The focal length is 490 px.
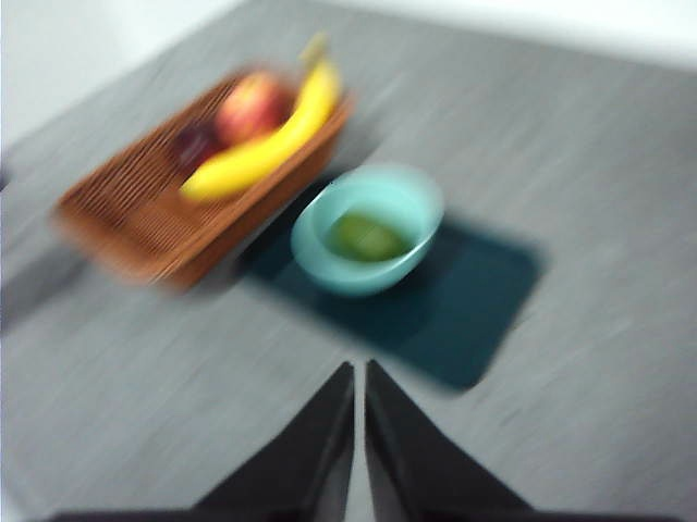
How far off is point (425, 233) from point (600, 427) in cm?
19.9

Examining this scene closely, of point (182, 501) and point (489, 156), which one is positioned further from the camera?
point (489, 156)

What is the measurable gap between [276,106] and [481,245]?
0.282m

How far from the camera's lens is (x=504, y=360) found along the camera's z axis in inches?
15.60

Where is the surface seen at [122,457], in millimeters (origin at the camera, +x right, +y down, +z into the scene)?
(-183, 155, 386)

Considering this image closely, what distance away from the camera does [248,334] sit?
447mm

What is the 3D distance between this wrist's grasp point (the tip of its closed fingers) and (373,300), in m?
0.326

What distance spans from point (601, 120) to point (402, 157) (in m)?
0.236

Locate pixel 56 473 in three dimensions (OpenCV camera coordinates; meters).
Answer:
(-0.236, 0.168, 0.385)

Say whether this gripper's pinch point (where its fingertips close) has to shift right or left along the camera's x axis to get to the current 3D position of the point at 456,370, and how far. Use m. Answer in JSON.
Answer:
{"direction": "right", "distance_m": 0.078}

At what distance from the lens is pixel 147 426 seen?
0.400 m

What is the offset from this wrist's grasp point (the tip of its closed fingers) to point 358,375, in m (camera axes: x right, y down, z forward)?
(0.000, 0.067, 0.282)

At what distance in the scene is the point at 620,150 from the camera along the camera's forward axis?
0.540 m

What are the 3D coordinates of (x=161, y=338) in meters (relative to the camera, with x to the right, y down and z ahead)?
(-0.181, 0.074, 0.457)

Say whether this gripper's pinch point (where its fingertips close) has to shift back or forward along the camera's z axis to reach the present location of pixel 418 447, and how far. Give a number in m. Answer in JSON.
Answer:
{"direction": "back", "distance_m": 0.042}

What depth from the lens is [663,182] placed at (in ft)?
1.641

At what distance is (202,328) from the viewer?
0.458 m

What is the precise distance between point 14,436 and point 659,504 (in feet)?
1.609

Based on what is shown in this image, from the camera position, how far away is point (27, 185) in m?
0.649

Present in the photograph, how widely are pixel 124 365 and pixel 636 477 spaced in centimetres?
41.4

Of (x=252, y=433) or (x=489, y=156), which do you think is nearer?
(x=252, y=433)

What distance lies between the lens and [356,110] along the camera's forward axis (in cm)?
66.3

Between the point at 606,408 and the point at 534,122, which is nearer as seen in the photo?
the point at 606,408

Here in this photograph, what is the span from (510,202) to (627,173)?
0.128 m

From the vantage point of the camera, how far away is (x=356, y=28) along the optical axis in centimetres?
80.6

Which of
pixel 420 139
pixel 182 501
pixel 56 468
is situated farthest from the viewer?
pixel 420 139

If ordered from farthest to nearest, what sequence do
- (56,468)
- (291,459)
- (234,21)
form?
(234,21) > (56,468) > (291,459)
